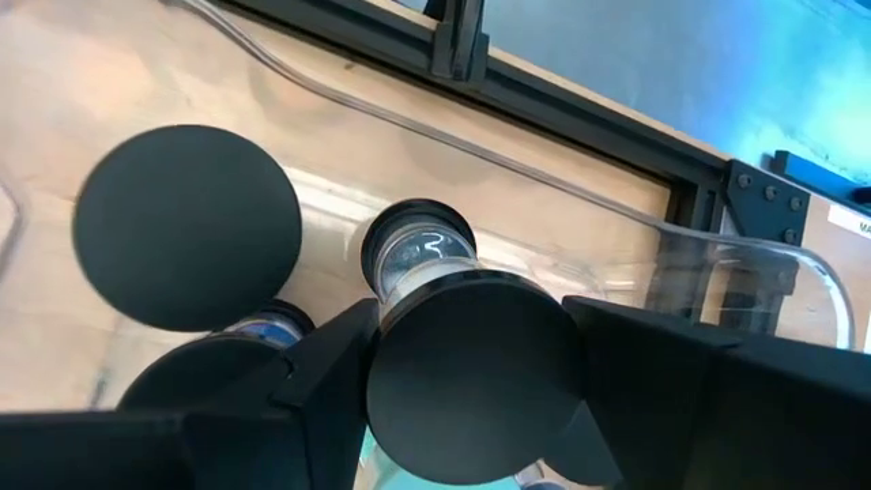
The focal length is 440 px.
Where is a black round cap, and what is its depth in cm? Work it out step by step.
Position in the image: (188, 222)
Opposite edges: (186, 125), (186, 330)
Apparent size = 330 - 125 = 205 px
True size: about 4.5 cm
Distance from the camera = focal length * true size / apparent size = 440 * 4.5 / 205 = 9.7 cm
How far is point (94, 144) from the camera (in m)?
0.183
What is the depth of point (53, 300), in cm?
17.7
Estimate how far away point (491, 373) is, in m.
0.089
